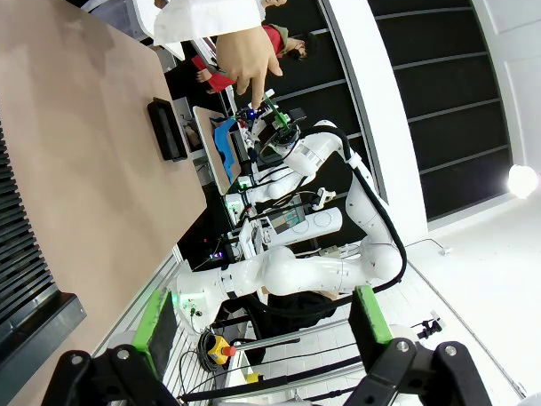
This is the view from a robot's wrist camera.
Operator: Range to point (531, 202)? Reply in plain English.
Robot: It's about 438 centimetres away.
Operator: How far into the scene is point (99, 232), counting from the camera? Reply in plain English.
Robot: Roughly 46 centimetres from the viewpoint.
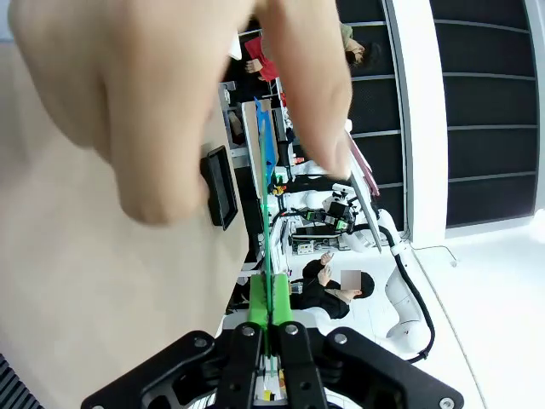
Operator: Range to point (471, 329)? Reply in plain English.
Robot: It's about 286 centimetres away.
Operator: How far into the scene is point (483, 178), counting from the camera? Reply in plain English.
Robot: Roughly 437 centimetres from the viewpoint.
